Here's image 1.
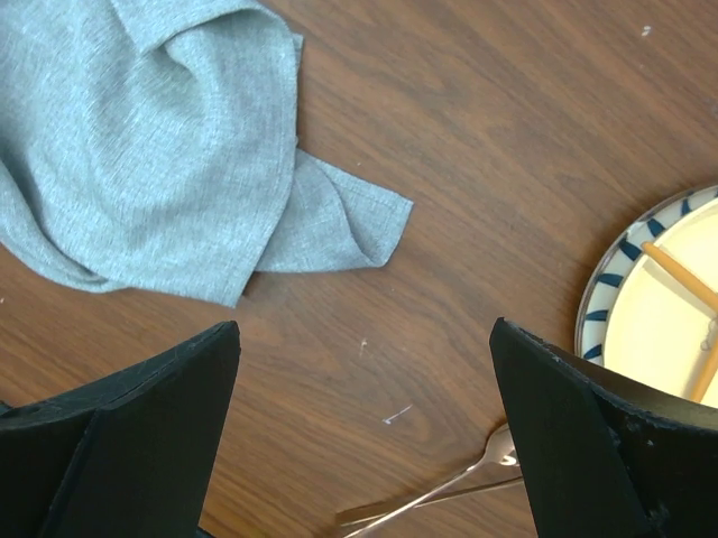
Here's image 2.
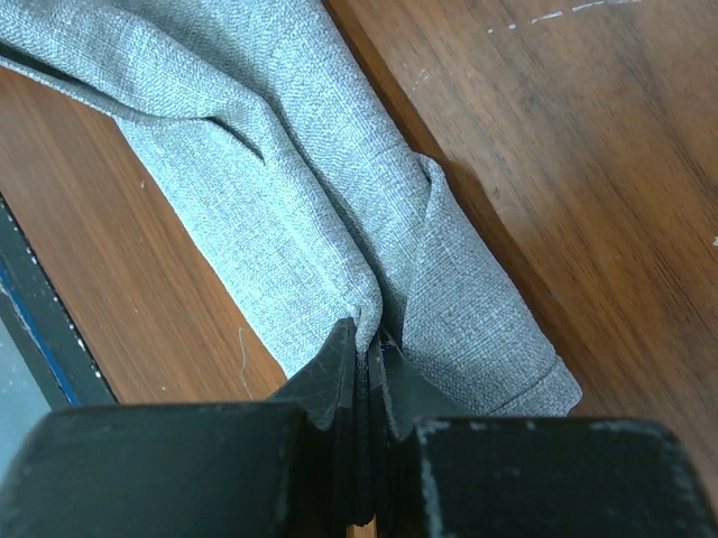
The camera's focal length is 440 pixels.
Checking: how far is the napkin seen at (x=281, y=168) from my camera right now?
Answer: It's about 5.2 in away.
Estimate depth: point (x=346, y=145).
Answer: Looks like 4.9 in.
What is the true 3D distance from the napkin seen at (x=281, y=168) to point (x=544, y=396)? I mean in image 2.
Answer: Roughly 3.8 in.
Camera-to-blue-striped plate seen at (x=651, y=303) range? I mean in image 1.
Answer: About 11.4 in from the camera.
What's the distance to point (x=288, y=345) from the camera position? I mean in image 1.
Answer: Its depth is about 12.4 in.
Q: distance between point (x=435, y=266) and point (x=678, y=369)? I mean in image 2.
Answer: Best guess: 2.6 in.
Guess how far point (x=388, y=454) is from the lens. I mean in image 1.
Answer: About 13.1 in.
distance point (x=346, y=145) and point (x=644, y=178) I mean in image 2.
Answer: They're about 3.0 in apart.
